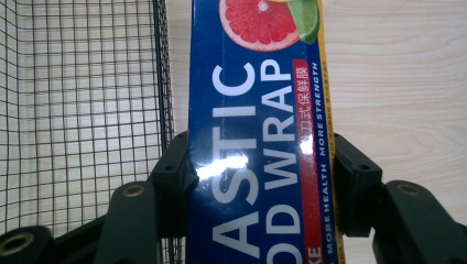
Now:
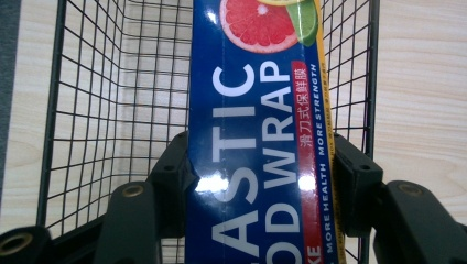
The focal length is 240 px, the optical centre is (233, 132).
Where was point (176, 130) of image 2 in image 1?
[72, 145]
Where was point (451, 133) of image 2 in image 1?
hidden
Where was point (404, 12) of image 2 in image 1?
hidden
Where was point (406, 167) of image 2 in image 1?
hidden
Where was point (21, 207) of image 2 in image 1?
out of view
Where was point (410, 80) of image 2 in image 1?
hidden
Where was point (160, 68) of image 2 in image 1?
[54, 101]
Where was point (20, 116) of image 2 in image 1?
out of view
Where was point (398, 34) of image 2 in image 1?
hidden
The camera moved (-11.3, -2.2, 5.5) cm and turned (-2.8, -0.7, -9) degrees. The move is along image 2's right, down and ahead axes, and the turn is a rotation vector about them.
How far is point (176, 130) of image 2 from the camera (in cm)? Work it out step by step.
Match in image 1: (72, 145)
Lens distortion: small
Corrected for the turn = (72, 145) rotated by (2.8, 0.7, 9) degrees = (77, 108)
Disparity in x = 77 − 176 = -99 px
Pixels from centre = 77 − 233 = -156 px
Depth = (focal length × move right − pixels from centre × move ahead) / disparity = (240 × (-11.3) − (-156) × 5.5) / (-99) = (-2712 − (-858)) / (-99) = -1854 / (-99) = 18.7 cm
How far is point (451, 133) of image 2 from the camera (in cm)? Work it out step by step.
Match in image 1: hidden, so can't triangulate
Depth ≈ 21.1 cm
